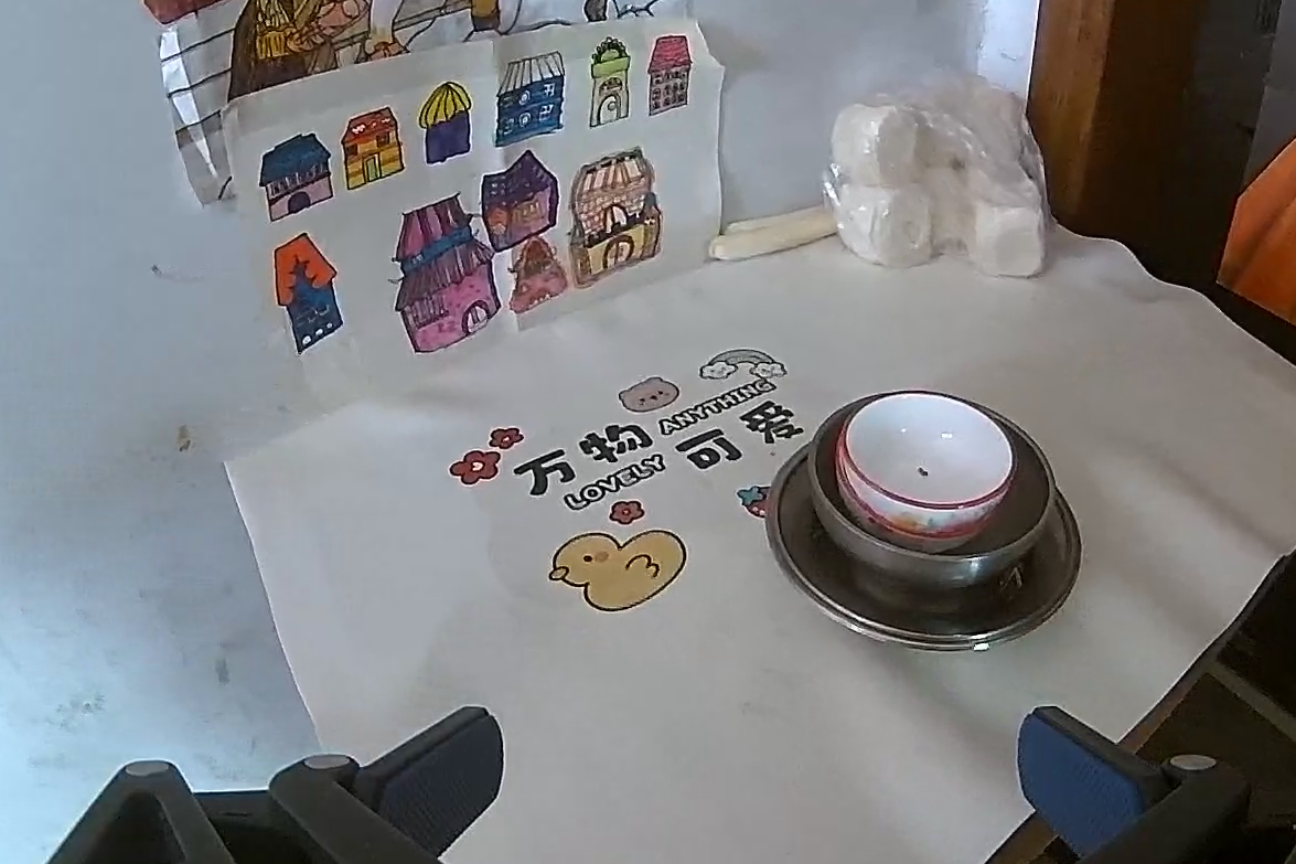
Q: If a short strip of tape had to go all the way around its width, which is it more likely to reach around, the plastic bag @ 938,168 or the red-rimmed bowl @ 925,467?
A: the red-rimmed bowl
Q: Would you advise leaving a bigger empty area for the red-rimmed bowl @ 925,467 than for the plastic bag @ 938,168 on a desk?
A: no
